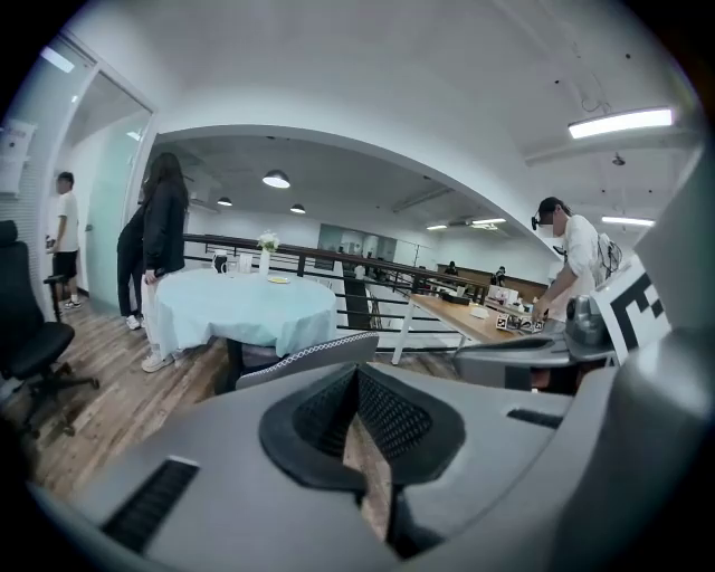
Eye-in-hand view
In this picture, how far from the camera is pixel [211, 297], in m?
About 0.57 metres
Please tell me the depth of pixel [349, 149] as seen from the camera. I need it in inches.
About 60 inches
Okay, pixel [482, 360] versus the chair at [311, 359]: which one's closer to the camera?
Pixel [482, 360]
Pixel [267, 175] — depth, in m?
About 2.51 metres
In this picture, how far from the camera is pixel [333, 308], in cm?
About 86 centimetres
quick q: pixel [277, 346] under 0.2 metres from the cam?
No
